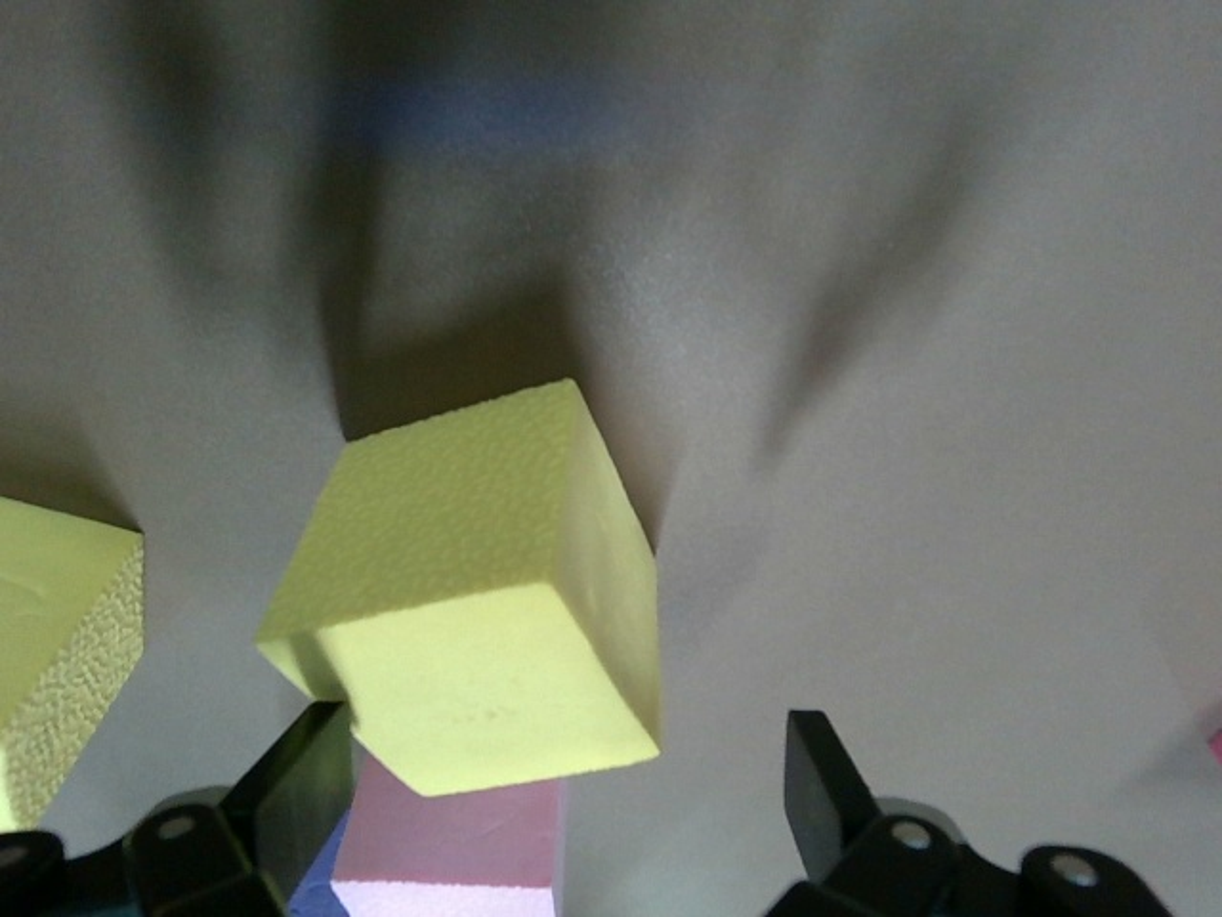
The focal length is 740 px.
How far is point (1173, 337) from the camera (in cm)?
15.5
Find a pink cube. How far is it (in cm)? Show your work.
Position in the image: (464, 854)
Edges: (347, 834), (562, 848)
Size in the image = √((562 − 347)² + (848 − 834)²) = 215 px
Actual size ≈ 6.0 cm
Depth = focal length × actual size ÷ size in the image = 740 × 6.0 ÷ 215 = 20.7 cm
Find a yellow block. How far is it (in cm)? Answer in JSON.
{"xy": [468, 591], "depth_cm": 12.4}
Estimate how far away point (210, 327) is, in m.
0.157
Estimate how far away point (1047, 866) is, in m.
0.097
